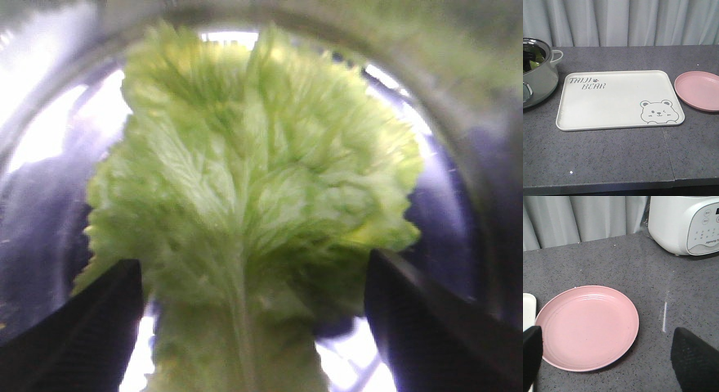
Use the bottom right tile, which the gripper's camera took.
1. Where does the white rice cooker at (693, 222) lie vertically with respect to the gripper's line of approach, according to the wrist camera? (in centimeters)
4 centimeters up
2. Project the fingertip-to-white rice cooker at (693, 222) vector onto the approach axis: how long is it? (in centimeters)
approximately 40 centimeters
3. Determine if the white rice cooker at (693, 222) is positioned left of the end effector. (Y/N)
N
